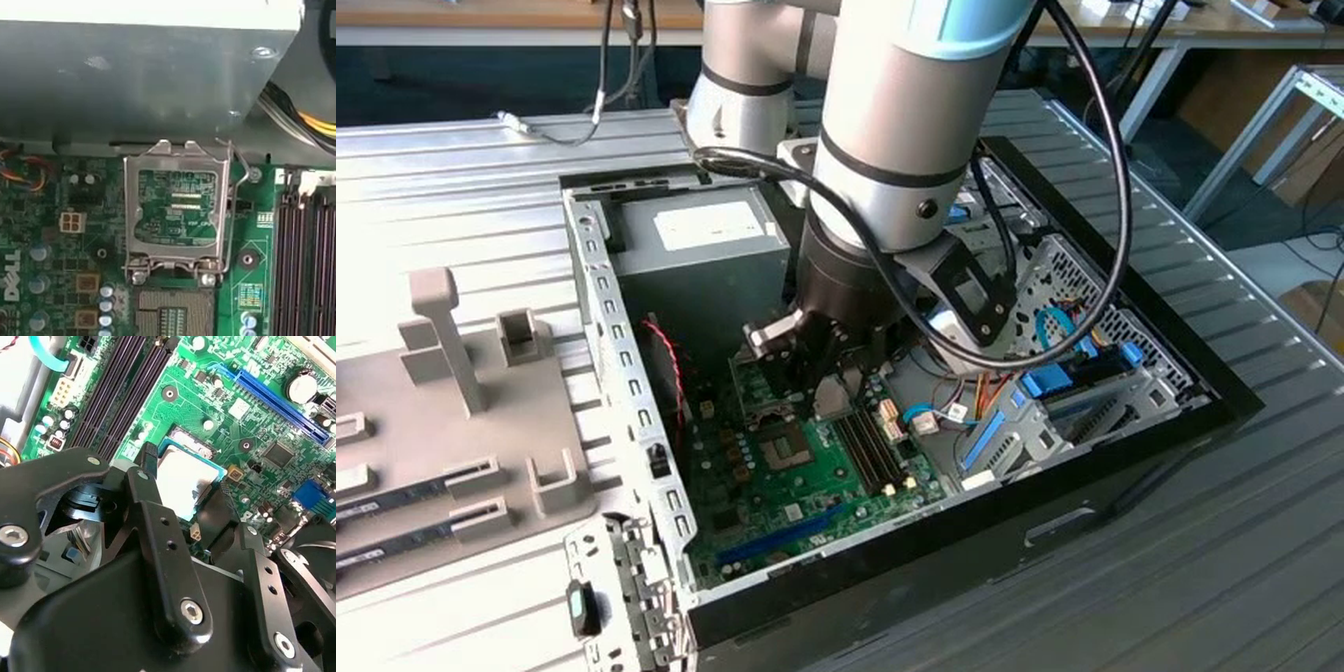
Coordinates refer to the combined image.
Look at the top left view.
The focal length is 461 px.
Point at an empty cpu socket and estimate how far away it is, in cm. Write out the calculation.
Location: (176, 326)
Edges: (135, 327), (212, 330)
Apparent size = sqrt((212 - 135)^2 + (330 - 327)^2) = 77 px
Physical size: about 4.0 cm
Distance = focal length * physical size / apparent size = 461 * 4.0 / 77 = 23.9 cm
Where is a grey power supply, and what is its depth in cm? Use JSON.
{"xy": [47, 35], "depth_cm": 10.2}
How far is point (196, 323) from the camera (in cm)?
23.6
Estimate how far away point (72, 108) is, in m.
0.171
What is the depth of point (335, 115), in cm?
24.7
